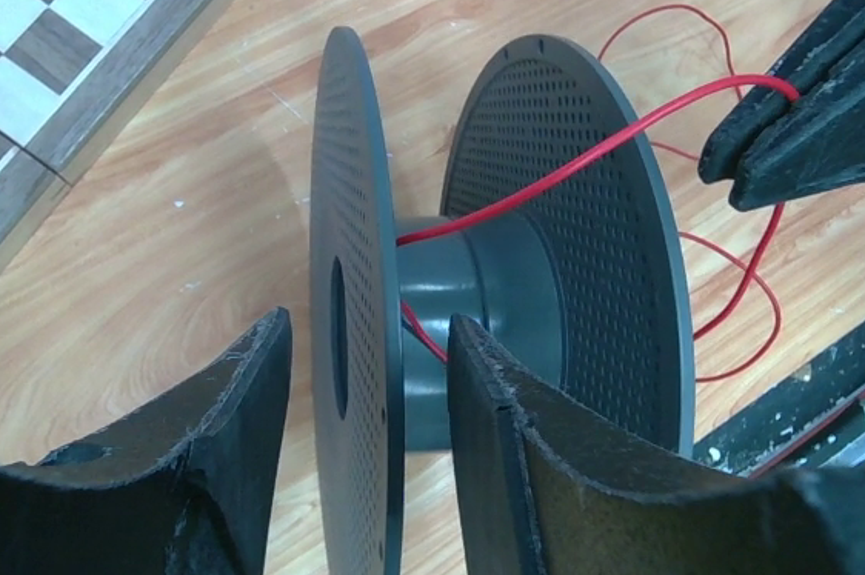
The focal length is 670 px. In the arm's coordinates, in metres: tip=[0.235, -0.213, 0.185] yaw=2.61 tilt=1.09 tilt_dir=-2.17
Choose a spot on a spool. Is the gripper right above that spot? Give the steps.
Spool: pixel (510, 268)
Spot straight below the gripper: (367, 328)
Offset right in the image ≈ 0.046 m
Offset up in the image ≈ 0.021 m
Image right, in the arm's axes = (cos(yaw), sin(yaw)) = (cos(2.61), sin(2.61)) = (-0.862, 0.507)
Image up, in the arm's axes = (-sin(yaw), cos(yaw)) = (-0.507, -0.862)
Move = offset right × image right + offset up × image up = 0.046 × (-0.862, 0.507) + 0.021 × (-0.507, -0.862) = (-0.050, 0.005) m
Goal = tip + move = (0.235, -0.213) + (-0.050, 0.005) = (0.185, -0.208) m
Distance to move = √((-0.050)² + 0.005²) = 0.050 m
Lined up (within 0.02 m)? 0.050 ≥ 0.02, so no
